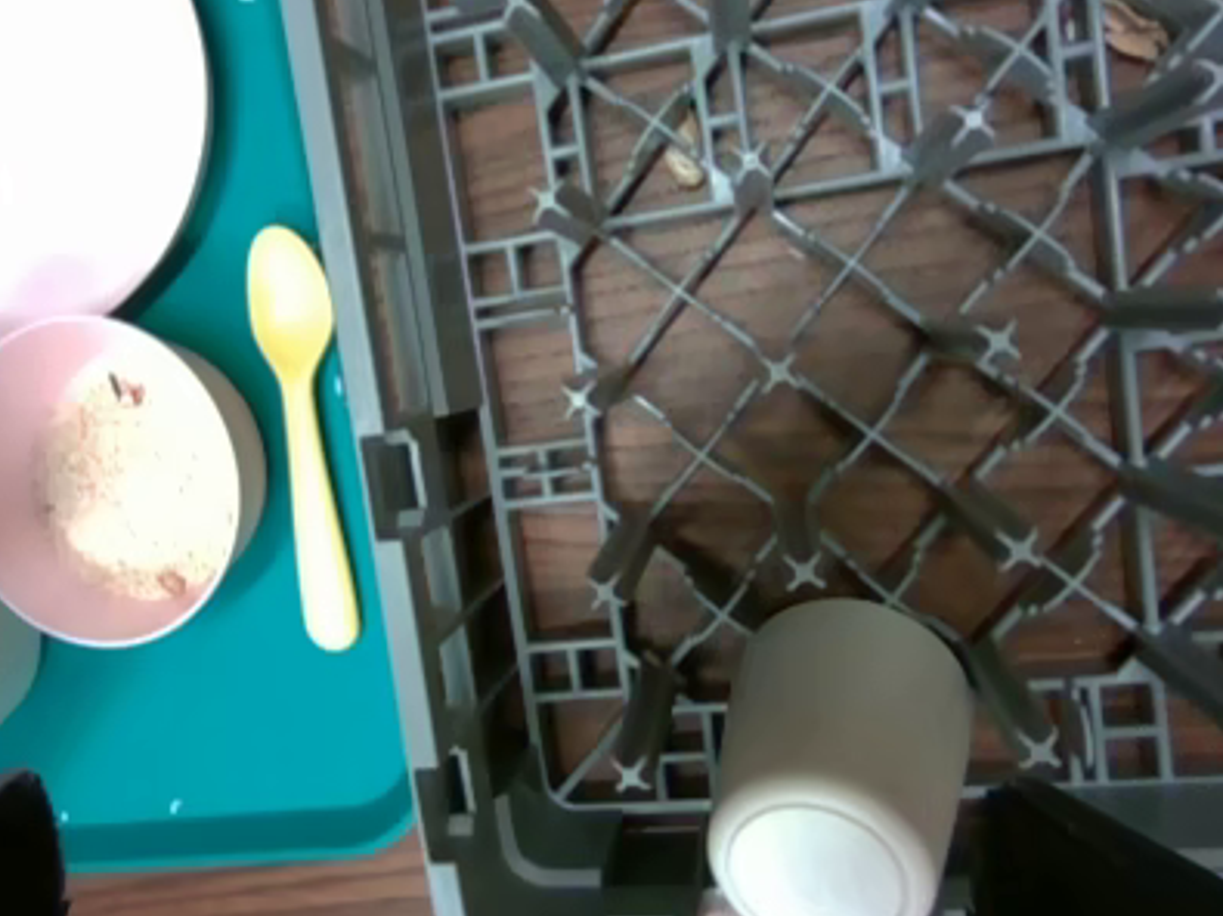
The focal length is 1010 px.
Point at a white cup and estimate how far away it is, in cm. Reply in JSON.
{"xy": [840, 775], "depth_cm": 24.9}
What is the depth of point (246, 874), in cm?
42.3
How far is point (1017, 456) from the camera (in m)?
0.32
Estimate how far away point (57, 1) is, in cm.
38.1
